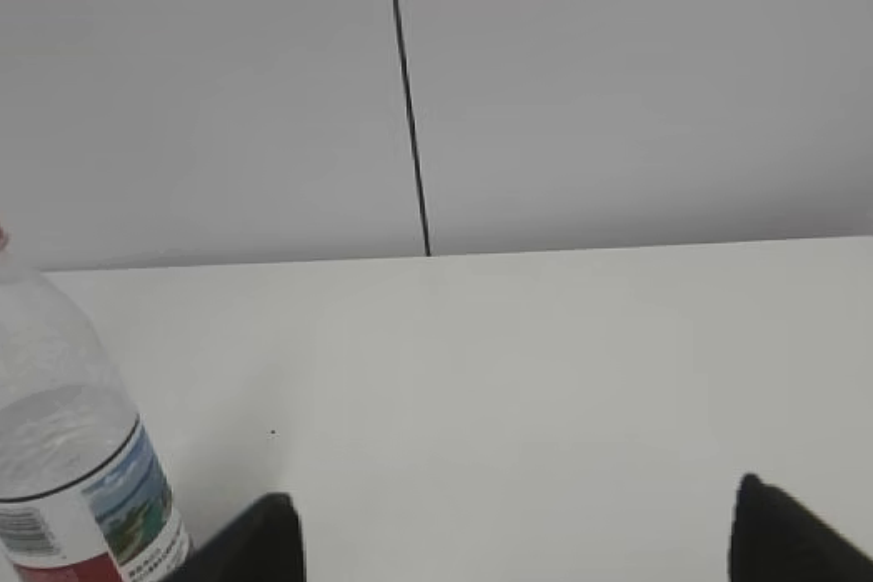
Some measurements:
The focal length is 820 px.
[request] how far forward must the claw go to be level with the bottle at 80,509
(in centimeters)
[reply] 15.7 cm
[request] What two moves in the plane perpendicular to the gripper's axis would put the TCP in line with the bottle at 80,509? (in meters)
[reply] 0.156 m to the left, 0.097 m down
